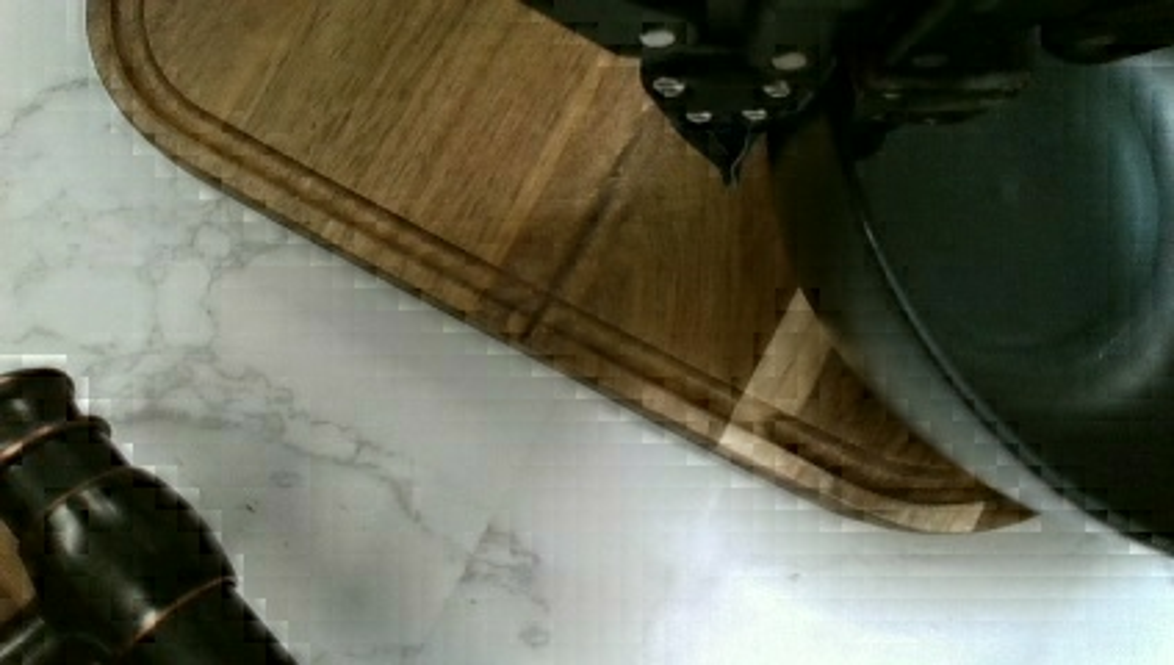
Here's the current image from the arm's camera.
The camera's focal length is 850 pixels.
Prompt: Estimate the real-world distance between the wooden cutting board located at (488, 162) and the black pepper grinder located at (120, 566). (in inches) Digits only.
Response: 5.3

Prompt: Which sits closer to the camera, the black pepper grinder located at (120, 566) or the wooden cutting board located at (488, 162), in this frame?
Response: black pepper grinder

